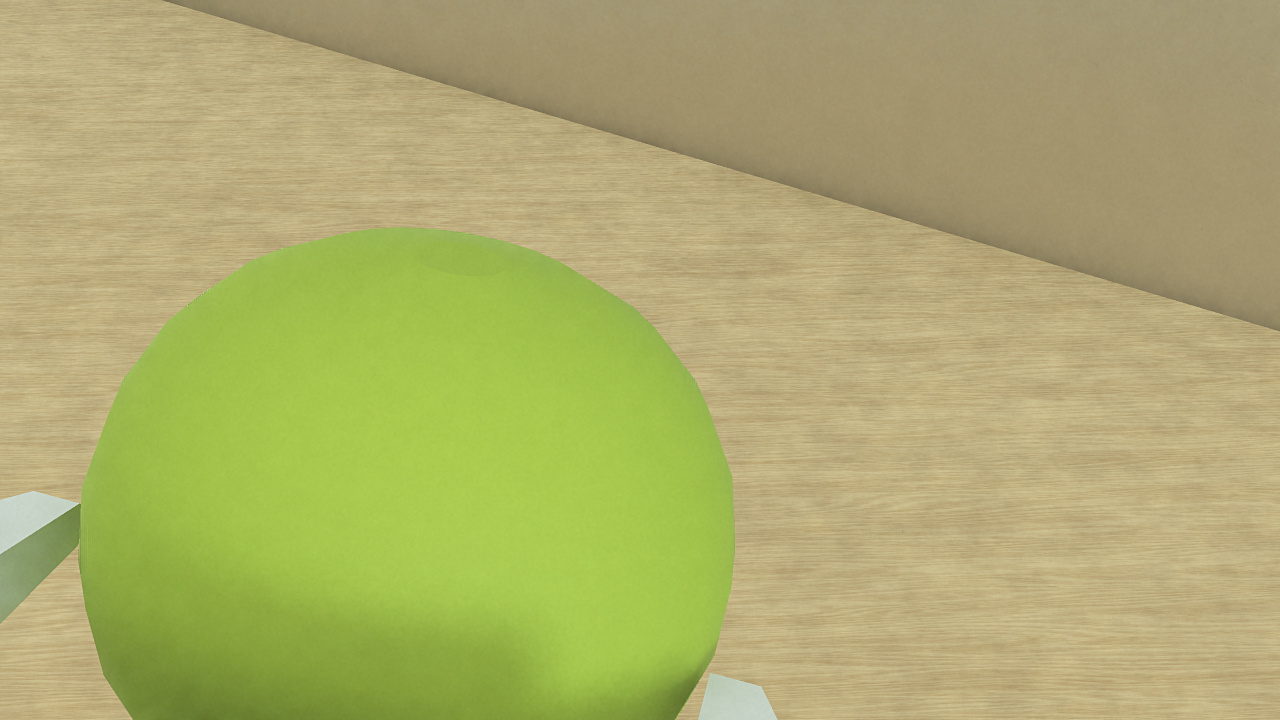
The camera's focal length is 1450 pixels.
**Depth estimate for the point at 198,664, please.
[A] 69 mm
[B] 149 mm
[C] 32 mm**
[B]

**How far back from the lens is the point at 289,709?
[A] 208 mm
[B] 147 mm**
[B]

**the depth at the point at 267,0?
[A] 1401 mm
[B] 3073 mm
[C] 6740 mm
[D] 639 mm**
[B]

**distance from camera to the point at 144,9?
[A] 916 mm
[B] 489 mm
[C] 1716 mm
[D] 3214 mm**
[D]

